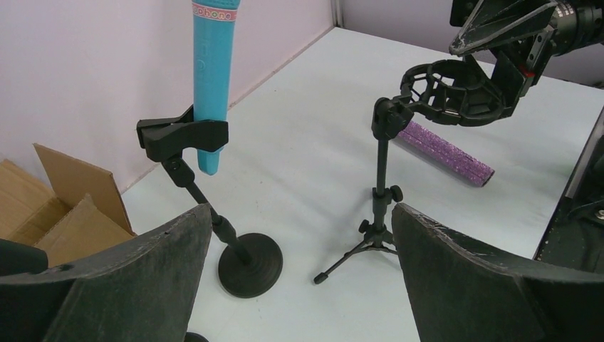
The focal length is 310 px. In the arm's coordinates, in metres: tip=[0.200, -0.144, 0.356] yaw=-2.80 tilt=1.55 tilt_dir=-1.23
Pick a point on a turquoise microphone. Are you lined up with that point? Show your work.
Turquoise microphone: at (208, 89)
Where the gripper would land if it went straight down: below the image
Offset right in the image ≈ -0.093 m
Offset up in the image ≈ 0.157 m
Image right, in the arm's axes = (cos(yaw), sin(yaw)) = (cos(-2.80), sin(-2.80)) = (-0.942, -0.335)
Image up, in the arm's axes = (-sin(yaw), cos(yaw)) = (0.335, -0.942)
Move = offset right × image right + offset up × image up = -0.093 × (-0.942, -0.335) + 0.157 × (0.335, -0.942) = (0.140, -0.117) m
New position = tip + move = (0.200, -0.144) + (0.140, -0.117) = (0.340, -0.261) m
Length of the move = √(0.140² + (-0.117)²) = 0.182 m
Lined up (within 0.02 m)? 0.182 ≥ 0.02, so no
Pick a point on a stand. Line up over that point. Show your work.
Stand: at (393, 117)
Where the gripper would land if it went straight down: below the image
Offset right in the image ≈ 0.069 m
Offset up in the image ≈ 0.123 m
Image right, in the arm's axes = (cos(yaw), sin(yaw)) = (cos(-2.80), sin(-2.80)) = (-0.942, -0.335)
Image up, in the arm's axes = (-sin(yaw), cos(yaw)) = (0.335, -0.942)
Move = offset right × image right + offset up × image up = 0.069 × (-0.942, -0.335) + 0.123 × (0.335, -0.942) = (-0.024, -0.139) m
New position = tip + move = (0.200, -0.144) + (-0.024, -0.139) = (0.176, -0.283) m
Length of the move = √((-0.024)² + (-0.139)²) = 0.141 m
Lined up before the move (within 0.02 m)? 0.141 ≥ 0.02, so no
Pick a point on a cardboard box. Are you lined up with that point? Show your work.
Cardboard box: at (65, 219)
Where the gripper would land if it went straight down: below the image
Offset right in the image ≈ -0.299 m
Offset up in the image ≈ 0.098 m
Image right, in the arm's axes = (cos(yaw), sin(yaw)) = (cos(-2.80), sin(-2.80)) = (-0.942, -0.335)
Image up, in the arm's axes = (-sin(yaw), cos(yaw)) = (0.335, -0.942)
Move = offset right × image right + offset up × image up = -0.299 × (-0.942, -0.335) + 0.098 × (0.335, -0.942) = (0.314, 0.008) m
New position = tip + move = (0.200, -0.144) + (0.314, 0.008) = (0.514, -0.136) m
Length of the move = √(0.314² + 0.008²) = 0.314 m
Lined up (within 0.02 m)? 0.314 ≥ 0.02, so no
